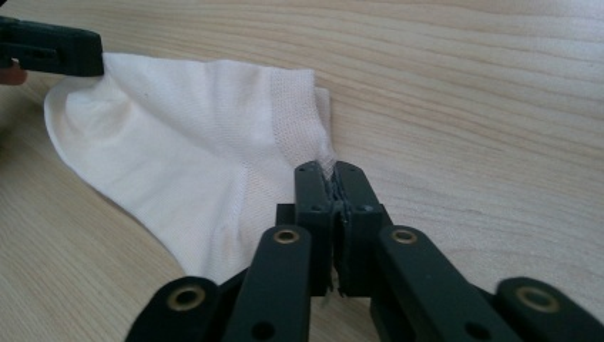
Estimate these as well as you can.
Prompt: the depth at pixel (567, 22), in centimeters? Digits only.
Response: 12.3

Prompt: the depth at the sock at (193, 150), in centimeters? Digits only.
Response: 15.1

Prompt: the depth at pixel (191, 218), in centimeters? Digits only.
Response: 12.3

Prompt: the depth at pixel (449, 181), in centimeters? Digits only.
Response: 11.0

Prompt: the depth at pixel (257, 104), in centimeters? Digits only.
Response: 13.1

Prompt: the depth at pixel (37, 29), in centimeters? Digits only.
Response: 16.7

